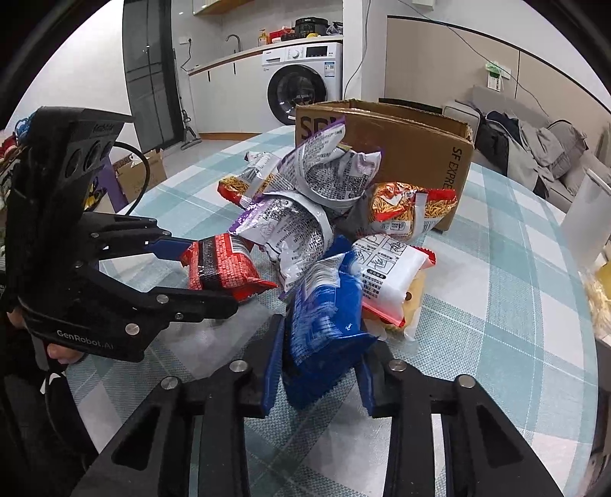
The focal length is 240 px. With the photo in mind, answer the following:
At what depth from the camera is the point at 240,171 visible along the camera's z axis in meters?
0.35

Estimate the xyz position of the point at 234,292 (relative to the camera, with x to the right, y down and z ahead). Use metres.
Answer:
(-0.052, 0.018, 0.141)

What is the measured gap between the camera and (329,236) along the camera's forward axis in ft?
0.55

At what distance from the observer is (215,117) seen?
2173mm

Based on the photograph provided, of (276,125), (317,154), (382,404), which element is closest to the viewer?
(382,404)

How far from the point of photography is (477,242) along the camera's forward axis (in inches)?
8.48

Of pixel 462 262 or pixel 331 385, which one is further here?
pixel 462 262

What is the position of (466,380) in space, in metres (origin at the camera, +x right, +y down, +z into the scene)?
(0.053, 0.041, 0.062)

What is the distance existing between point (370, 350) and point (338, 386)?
0.177ft

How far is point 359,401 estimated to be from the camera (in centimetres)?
11.8

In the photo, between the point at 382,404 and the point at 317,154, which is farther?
the point at 317,154

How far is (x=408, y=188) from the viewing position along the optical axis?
0.16 m

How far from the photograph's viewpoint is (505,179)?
0.36m

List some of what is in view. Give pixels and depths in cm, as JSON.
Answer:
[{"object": "blue crinkled plastic snack packet", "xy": [327, 320], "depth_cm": 8.8}, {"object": "open brown cardboard box", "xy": [412, 152], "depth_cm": 18.7}]

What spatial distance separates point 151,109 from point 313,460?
3090 mm

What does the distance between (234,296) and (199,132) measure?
3.28 meters

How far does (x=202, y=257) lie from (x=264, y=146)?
396mm

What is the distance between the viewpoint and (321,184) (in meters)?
0.16
